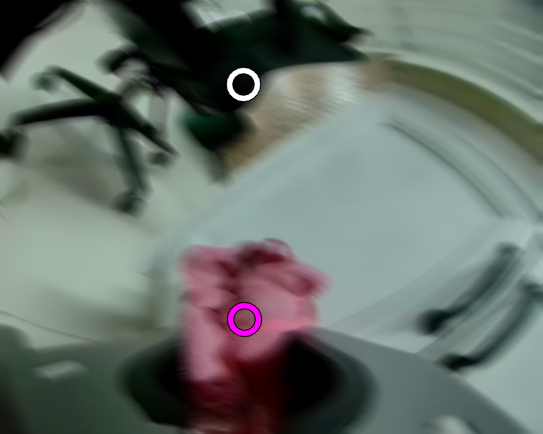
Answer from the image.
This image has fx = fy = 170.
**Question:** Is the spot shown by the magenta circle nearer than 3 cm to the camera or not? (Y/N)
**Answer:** N.

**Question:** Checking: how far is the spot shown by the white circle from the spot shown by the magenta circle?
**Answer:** Roughly 60.9 cm.

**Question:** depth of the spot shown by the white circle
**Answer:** Roughly 45.8 cm.

